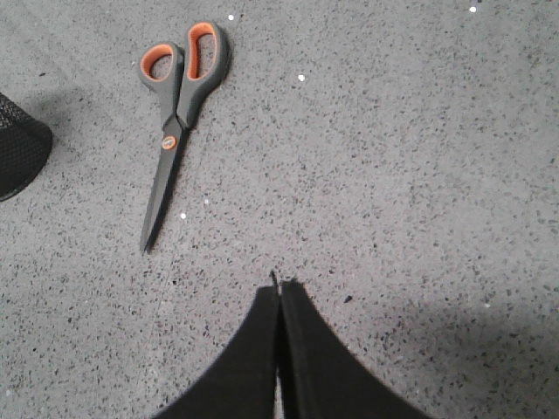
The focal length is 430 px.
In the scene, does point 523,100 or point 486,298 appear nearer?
point 486,298

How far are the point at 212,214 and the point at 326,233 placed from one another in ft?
0.254

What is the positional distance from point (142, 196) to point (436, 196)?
0.193 metres

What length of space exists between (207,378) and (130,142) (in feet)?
0.941

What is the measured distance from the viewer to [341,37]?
0.311m

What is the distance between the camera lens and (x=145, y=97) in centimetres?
34.9

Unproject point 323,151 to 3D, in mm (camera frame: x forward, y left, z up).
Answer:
(270, -26, 31)

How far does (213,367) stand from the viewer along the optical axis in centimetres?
7.6

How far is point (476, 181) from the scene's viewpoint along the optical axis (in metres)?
0.230

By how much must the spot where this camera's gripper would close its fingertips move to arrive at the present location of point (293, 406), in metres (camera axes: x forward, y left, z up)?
(-0.037, -0.001, -0.006)

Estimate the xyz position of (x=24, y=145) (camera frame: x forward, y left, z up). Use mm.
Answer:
(335, 201, 43)

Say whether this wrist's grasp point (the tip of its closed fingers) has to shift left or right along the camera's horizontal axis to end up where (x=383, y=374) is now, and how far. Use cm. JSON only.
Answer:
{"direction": "right", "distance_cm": 4.7}

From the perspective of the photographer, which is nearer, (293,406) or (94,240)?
(293,406)

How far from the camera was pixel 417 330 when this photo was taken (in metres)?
0.206

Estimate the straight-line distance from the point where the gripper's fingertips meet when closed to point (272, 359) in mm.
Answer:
39

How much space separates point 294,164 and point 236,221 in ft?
0.170

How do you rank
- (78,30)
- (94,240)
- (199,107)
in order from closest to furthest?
1. (94,240)
2. (199,107)
3. (78,30)

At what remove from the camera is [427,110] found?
259 mm

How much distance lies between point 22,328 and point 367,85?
276mm

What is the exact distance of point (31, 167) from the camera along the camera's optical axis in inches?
13.44

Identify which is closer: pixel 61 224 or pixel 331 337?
pixel 331 337

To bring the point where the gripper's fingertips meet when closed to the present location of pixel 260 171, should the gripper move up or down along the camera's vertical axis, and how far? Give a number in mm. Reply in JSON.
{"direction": "up", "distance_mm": 51}

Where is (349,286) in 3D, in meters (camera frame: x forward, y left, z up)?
(0.225, -0.035, -0.046)

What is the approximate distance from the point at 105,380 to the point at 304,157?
17.5 centimetres

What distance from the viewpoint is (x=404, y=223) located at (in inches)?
9.12

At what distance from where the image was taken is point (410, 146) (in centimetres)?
25.2

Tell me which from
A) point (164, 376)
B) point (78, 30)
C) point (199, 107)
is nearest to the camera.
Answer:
point (164, 376)
